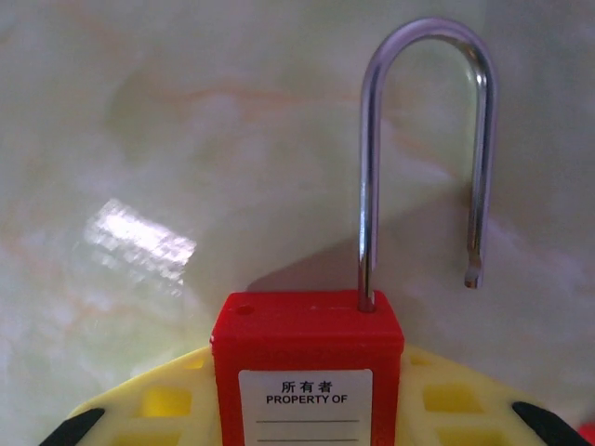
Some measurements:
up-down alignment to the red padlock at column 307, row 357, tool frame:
up 2 centimetres
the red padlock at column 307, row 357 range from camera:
7 centimetres
